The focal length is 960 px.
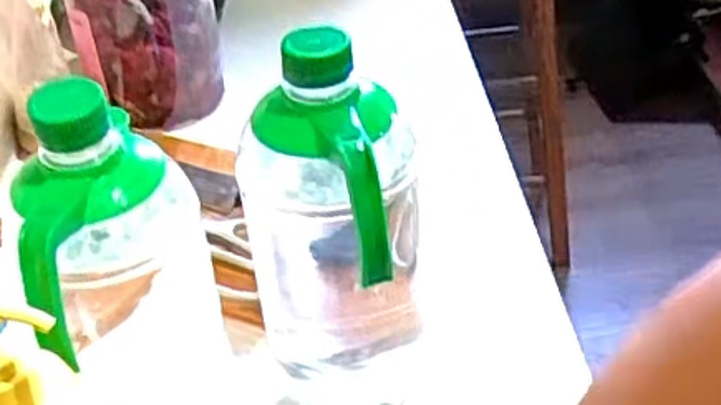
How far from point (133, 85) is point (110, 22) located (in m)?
0.074

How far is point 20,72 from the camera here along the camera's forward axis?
102.9cm

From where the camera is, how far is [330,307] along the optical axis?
69.7cm

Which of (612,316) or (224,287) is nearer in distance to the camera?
(224,287)

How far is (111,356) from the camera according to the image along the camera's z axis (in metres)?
0.649

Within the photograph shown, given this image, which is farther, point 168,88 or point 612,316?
point 612,316

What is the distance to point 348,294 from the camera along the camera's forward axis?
707 mm

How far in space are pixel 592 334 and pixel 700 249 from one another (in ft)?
1.554

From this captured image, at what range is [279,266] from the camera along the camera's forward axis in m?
0.666

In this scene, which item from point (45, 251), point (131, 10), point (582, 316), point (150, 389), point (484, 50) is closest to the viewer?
point (45, 251)

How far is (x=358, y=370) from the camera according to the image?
71.9 cm

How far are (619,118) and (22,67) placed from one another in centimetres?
213.0

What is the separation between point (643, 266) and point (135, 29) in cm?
151.2

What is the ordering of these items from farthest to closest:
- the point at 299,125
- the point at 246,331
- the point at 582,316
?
1. the point at 582,316
2. the point at 246,331
3. the point at 299,125

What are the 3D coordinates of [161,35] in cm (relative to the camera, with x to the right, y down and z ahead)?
(-22.5, -18.8, 108.3)

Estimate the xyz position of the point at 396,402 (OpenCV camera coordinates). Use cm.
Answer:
(2.8, 15.1, 73.2)

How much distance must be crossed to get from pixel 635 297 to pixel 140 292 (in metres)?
1.429

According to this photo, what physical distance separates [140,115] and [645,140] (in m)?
2.076

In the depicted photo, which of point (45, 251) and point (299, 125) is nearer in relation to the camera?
point (45, 251)

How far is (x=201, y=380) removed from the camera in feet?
2.260

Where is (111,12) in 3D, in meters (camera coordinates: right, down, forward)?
(-0.264, -0.201, 1.015)

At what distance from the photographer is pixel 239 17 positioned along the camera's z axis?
4.098 feet

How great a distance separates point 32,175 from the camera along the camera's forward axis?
54.6cm
